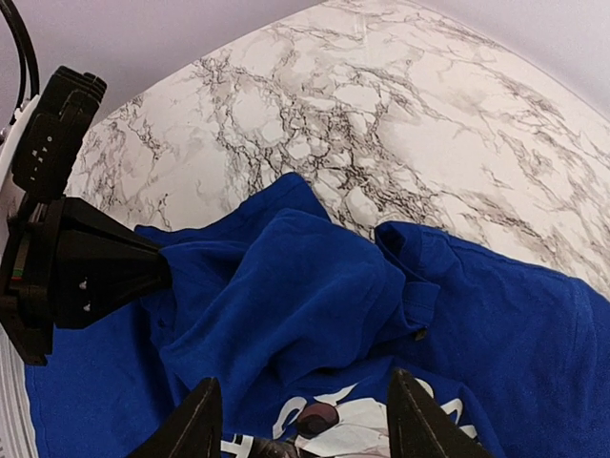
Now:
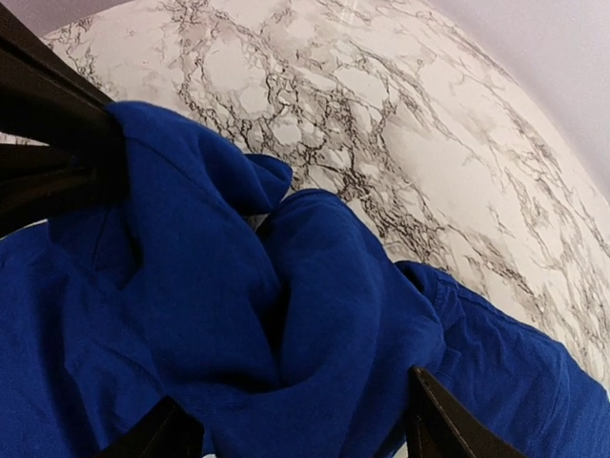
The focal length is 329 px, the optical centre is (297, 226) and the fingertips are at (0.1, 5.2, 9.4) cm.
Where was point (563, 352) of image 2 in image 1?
[582, 287]
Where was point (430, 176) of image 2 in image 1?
[421, 154]
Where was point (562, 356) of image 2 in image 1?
[579, 290]
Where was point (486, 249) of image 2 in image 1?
[482, 204]
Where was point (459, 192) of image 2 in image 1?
[451, 161]
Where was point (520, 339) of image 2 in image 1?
[524, 277]
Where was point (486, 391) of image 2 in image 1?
[495, 329]
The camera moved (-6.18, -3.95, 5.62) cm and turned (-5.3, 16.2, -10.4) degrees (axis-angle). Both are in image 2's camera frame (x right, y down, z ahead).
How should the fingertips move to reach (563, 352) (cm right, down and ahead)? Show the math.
Match in image 1: (582, 287)
Lens distortion: too large to triangulate
Depth by eye ~ 19.0 cm
Right of the camera ~ 21.3 cm
Down from the camera ~ 10.1 cm
From the fingertips = (right, down, depth) - fingertips = (21.3, 10.1, 19.0) - (0.1, 5.2, 9.4) = (21.2, 4.9, 9.6) cm
Between the fingers? no
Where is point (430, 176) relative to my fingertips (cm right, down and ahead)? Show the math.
Match in image 1: (421, 154)
Lens distortion: small
Corrected for the turn = (421, 154) rotated by (5.3, -16.2, 10.4) degrees = (337, 142)
Shift in x = 337 - 430 = -93 px
Pixels from centre = 337 - 297 = 40 px
Depth = (focal length * move right - pixels from centre * move ahead) / shift = (329 * (-6.18) - 40 * 5.62) / (-93) = (-2033.22 - 224.8) / (-93) = -2258.02 / (-93) = 24.3 cm
Right of the camera ~ 10.4 cm
Down from the camera ~ -4.0 cm
From the fingertips = (right, down, depth) - fingertips = (10.4, -4.0, 24.3) - (0.1, 5.2, 9.4) = (10.3, -9.2, 14.9) cm
Between the fingers? no
